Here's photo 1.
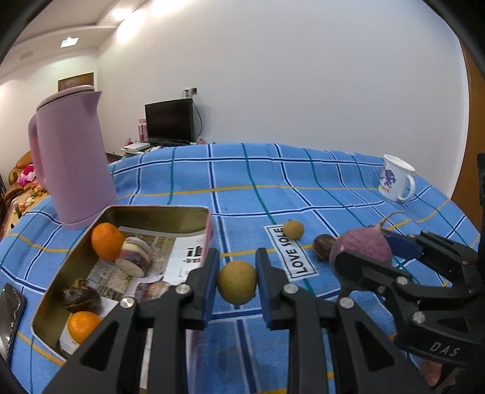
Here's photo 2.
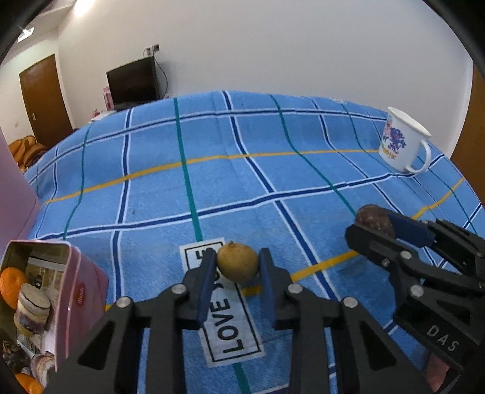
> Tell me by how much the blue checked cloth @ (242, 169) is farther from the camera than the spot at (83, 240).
Seen from the camera, the blue checked cloth @ (242, 169) lies further off than the spot at (83, 240) by about 7.2 cm.
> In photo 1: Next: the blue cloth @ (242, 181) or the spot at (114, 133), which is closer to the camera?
When the blue cloth @ (242, 181) and the spot at (114, 133) are compared by distance to the camera, the closer is the blue cloth @ (242, 181).
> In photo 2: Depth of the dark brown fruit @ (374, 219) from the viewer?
The z-distance from the camera to the dark brown fruit @ (374, 219) is 10.0 cm.
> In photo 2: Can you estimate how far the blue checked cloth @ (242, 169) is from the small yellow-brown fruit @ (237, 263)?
A straight line from the small yellow-brown fruit @ (237, 263) to the blue checked cloth @ (242, 169) would be 12.7 cm long.
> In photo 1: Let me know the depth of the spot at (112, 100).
The spot at (112, 100) is at a depth of 234.0 cm.
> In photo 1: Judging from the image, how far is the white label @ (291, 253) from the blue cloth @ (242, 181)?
Straight-line distance, the white label @ (291, 253) to the blue cloth @ (242, 181): 18.7 cm.
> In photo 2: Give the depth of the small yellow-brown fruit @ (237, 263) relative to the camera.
The distance between the lens and the small yellow-brown fruit @ (237, 263) is 11.0 cm.
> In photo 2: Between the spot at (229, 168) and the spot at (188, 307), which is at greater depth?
Of the spot at (229, 168) and the spot at (188, 307), the one farther from the camera is the spot at (229, 168).
